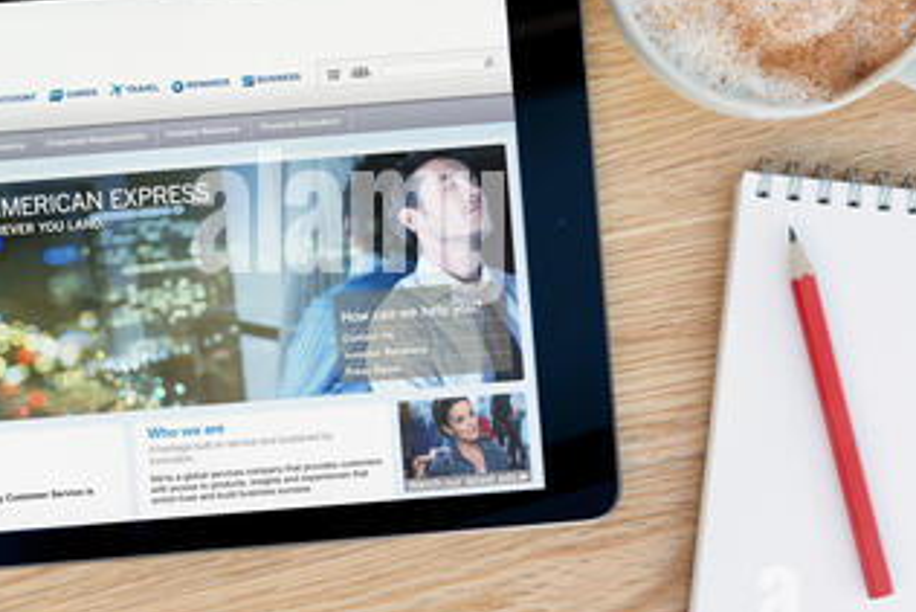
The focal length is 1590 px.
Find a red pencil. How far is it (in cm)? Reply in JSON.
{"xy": [839, 424], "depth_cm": 45.3}
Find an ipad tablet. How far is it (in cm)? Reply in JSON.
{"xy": [178, 250], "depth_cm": 45.4}
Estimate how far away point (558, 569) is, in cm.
46.5
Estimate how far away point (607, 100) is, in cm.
46.4
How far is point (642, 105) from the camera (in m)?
0.47
